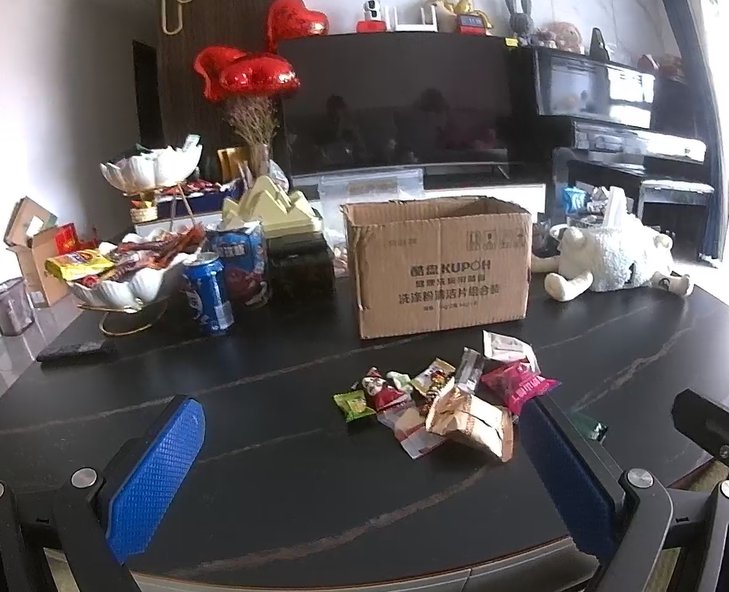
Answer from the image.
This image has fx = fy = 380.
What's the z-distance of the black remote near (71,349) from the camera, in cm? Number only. 47.8
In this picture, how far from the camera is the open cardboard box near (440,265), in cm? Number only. 45.0
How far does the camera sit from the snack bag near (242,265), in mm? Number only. 566
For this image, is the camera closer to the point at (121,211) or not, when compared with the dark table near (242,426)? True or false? false
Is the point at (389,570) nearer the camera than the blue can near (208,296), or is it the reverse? point at (389,570)
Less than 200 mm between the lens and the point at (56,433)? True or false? false
